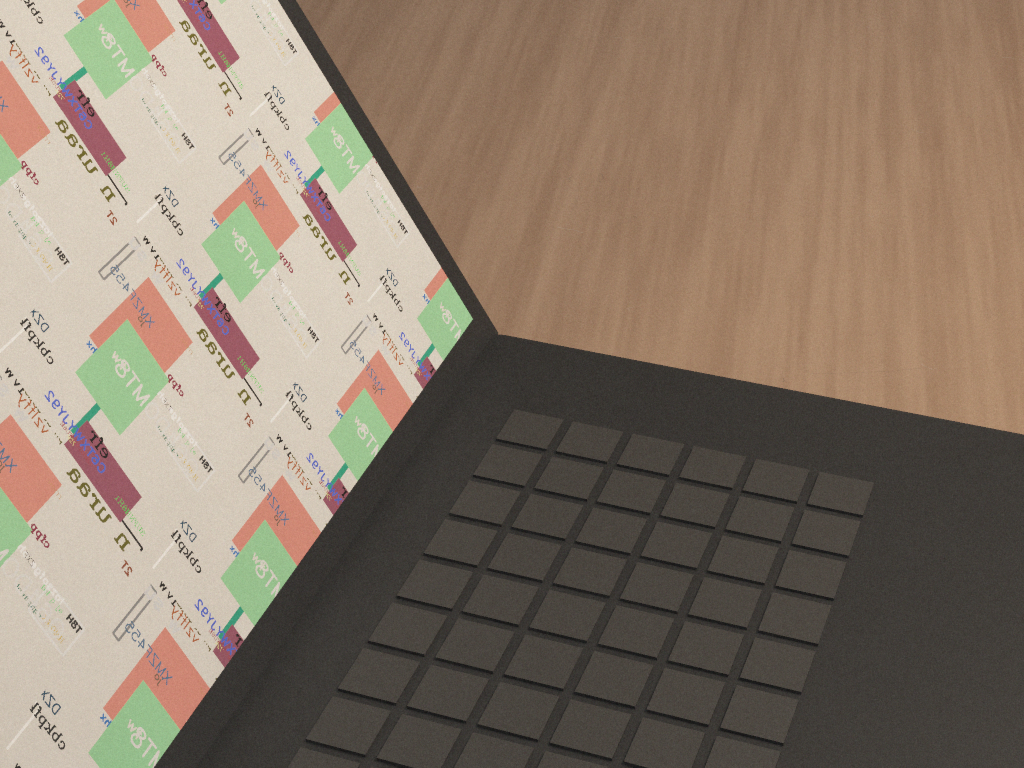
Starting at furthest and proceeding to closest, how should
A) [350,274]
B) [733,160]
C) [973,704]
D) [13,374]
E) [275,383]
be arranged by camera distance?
[733,160]
[350,274]
[275,383]
[973,704]
[13,374]

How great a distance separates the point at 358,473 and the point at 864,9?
16.72 inches

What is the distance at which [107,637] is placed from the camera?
45.1 centimetres

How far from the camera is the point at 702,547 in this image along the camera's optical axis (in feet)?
1.74

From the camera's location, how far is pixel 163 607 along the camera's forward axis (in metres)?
0.47

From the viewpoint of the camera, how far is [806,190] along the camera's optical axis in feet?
2.38

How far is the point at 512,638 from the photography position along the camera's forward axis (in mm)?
501

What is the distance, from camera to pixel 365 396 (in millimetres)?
557

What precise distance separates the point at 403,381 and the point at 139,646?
14.4 centimetres

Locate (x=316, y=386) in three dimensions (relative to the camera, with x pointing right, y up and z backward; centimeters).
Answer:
(-5.5, -0.1, -54.0)

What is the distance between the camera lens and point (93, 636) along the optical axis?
448 millimetres

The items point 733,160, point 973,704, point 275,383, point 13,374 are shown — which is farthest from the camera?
point 733,160

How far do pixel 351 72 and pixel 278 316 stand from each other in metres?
0.30

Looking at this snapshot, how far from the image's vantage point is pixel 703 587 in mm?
515

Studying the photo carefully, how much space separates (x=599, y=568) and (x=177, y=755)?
0.13 m

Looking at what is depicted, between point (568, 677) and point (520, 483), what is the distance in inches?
3.24

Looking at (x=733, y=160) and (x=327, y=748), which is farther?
(x=733, y=160)

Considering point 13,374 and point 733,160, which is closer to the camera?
point 13,374

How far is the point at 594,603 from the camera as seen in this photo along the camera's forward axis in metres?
0.51

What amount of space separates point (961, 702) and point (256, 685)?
0.585 feet

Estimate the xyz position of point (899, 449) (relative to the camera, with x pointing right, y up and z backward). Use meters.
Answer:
(0.115, -0.019, -0.568)

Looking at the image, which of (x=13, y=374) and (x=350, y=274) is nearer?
(x=13, y=374)

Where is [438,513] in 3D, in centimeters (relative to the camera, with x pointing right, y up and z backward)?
(-2.1, -3.7, -54.5)
